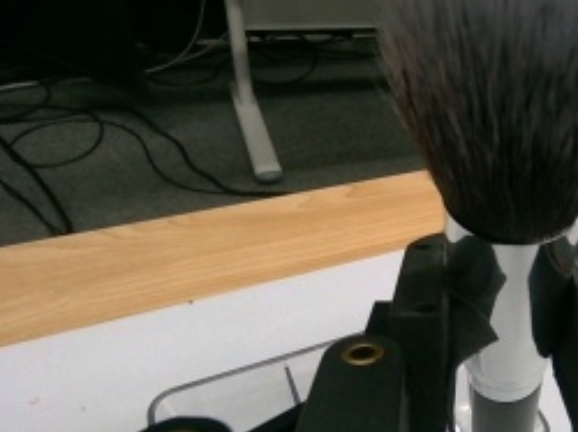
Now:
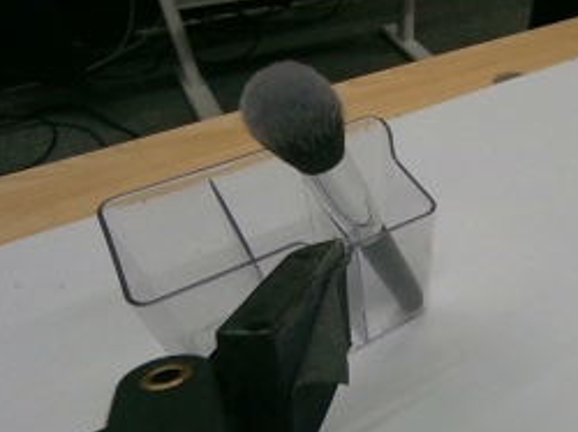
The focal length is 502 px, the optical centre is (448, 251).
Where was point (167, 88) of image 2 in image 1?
[218, 102]
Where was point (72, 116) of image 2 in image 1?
[122, 116]
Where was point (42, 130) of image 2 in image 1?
[90, 126]
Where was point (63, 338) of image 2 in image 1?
out of view
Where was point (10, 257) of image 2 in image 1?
[33, 359]
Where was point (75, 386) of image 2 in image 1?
out of view
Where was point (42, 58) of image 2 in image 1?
[105, 59]
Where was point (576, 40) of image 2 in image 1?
out of view
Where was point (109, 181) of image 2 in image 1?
[156, 261]
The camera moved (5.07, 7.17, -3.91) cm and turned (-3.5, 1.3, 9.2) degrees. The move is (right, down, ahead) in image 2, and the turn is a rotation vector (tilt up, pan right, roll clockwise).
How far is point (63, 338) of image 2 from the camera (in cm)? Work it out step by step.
Same point in image 1: out of view, so can't triangulate
Depth ≈ 26.8 cm
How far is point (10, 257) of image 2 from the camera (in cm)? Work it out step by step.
Same point in image 1: (33, 359)
Lens distortion: too large to triangulate
Depth ≈ 29.8 cm
